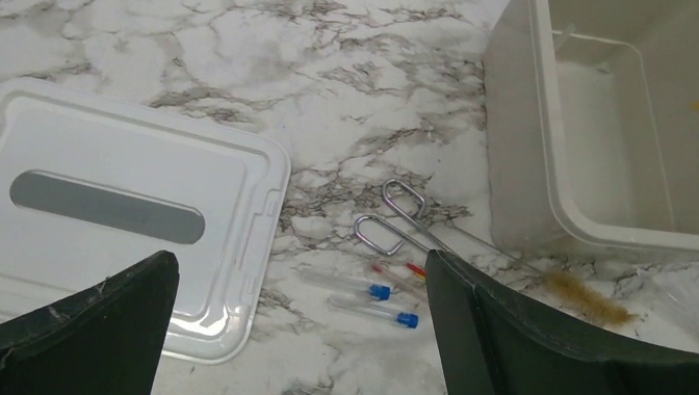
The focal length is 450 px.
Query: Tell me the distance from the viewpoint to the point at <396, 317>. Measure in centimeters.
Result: ~41.4 centimeters
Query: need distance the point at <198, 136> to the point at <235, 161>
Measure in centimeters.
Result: ~4.4 centimeters
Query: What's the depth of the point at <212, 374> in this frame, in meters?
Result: ~0.371 meters
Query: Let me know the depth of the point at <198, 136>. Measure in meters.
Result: ~0.424 meters
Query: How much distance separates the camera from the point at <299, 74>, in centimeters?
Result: ~48.4 centimeters
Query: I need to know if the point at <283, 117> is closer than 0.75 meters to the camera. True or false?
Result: True
